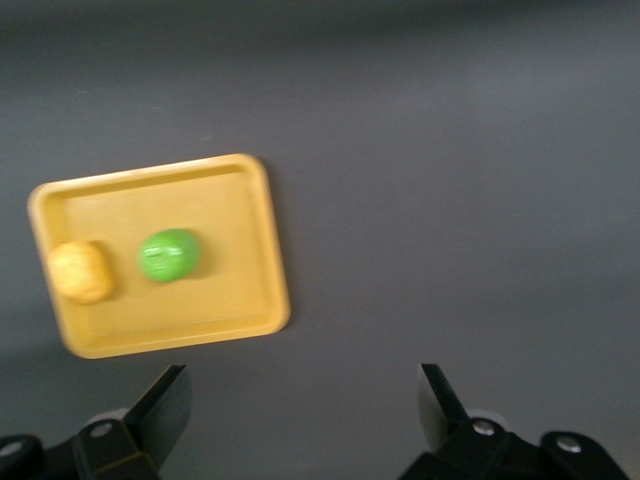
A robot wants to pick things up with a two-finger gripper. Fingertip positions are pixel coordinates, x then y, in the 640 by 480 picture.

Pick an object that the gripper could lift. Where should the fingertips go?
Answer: [[155, 226], [187, 282]]

